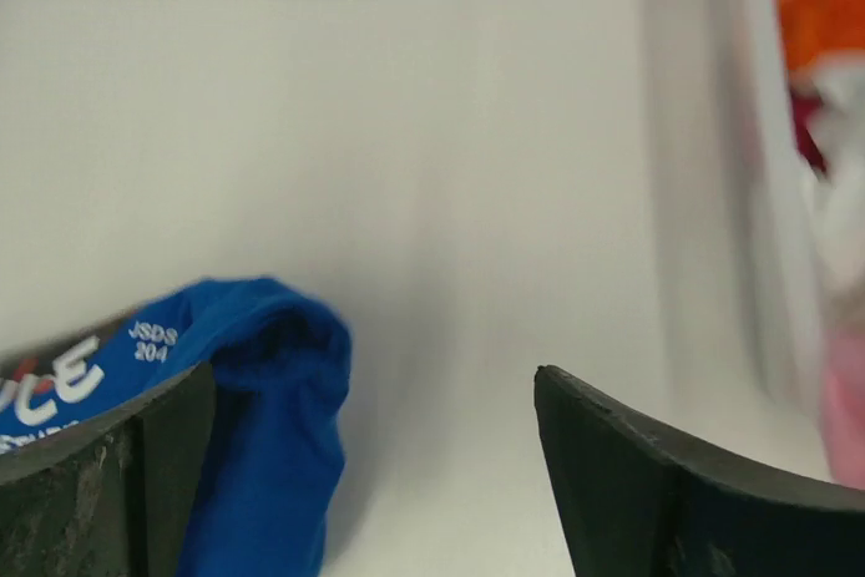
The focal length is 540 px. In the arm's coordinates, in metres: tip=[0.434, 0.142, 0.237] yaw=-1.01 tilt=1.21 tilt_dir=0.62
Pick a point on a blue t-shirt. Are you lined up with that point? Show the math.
Blue t-shirt: at (89, 374)
Going straight down, the gripper lands at: (424, 443)
Error right in the image ≈ -0.206 m
Error up in the image ≈ 0.037 m
Image right, in the arm's axes = (cos(yaw), sin(yaw)) = (cos(-1.01), sin(-1.01)) = (0.532, -0.847)
Image up, in the arm's axes = (-sin(yaw), cos(yaw)) = (0.847, 0.532)
Move = error right · image right + error up · image up = -0.206 · (0.532, -0.847) + 0.037 · (0.847, 0.532) = (-0.078, 0.194) m
Goal = tip + move = (0.434, 0.142) + (-0.078, 0.194) = (0.356, 0.336) m
Distance to move = √((-0.078)² + 0.194²) = 0.209 m
Lined up (within 0.02 m)? 0.209 ≥ 0.02, so no
